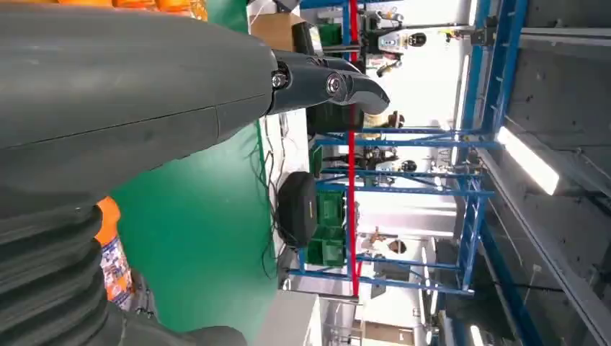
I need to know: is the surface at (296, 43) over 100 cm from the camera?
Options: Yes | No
No
